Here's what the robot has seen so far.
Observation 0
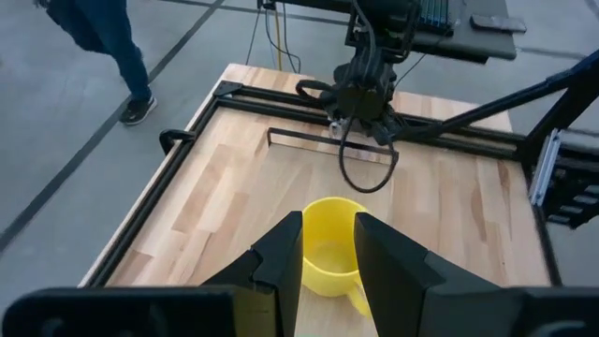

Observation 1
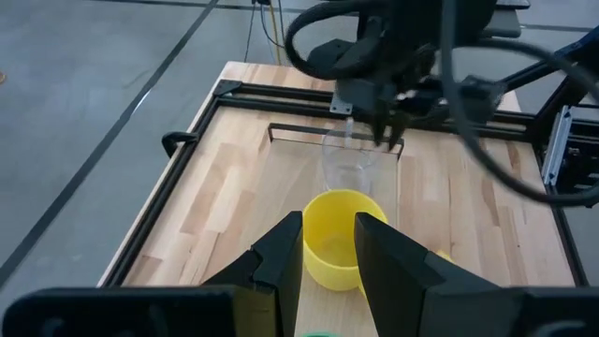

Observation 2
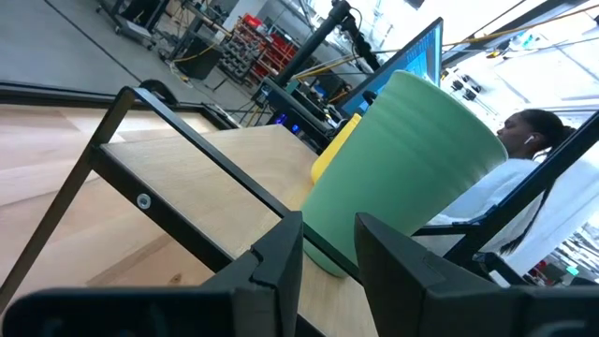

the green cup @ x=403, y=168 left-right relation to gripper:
right
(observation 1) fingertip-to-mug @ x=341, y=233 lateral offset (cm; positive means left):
-4
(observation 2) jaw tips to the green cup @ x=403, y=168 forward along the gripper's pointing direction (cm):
6
